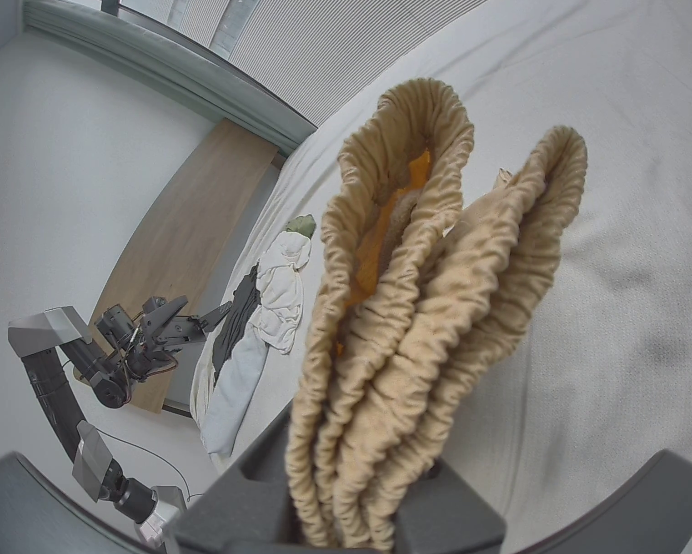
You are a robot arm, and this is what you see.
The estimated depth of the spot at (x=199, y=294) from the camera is 90.9 centimetres.
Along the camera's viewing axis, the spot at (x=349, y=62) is 88.0 centimetres out.
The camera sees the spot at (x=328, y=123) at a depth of 97.2 centimetres.
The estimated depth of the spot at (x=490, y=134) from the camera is 24.1 centimetres.
